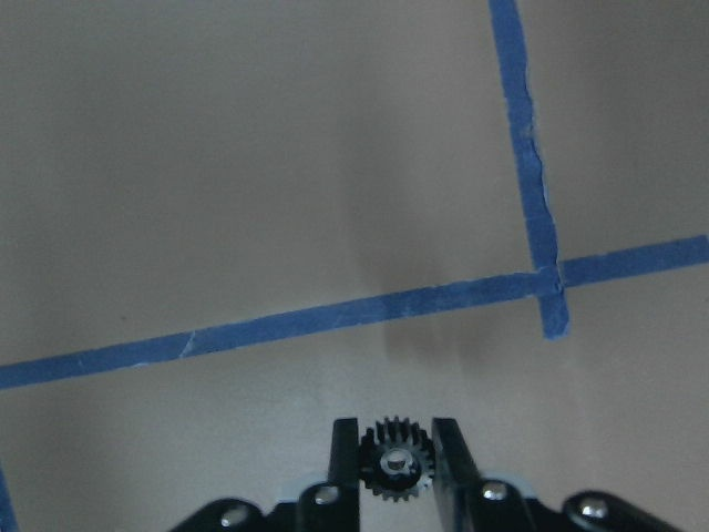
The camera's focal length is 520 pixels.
is the blue tape lines at (547, 290) closer than 0.1 m to the camera
Answer:
no
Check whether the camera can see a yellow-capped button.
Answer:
no
I want to know how far the spot at pixel (51, 157) is from the camera. I need it in m.
Answer:
0.203 m
Find a small black toothed bearing gear and give the pixel.
Answer:
(396, 467)
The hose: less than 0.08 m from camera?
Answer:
not in view
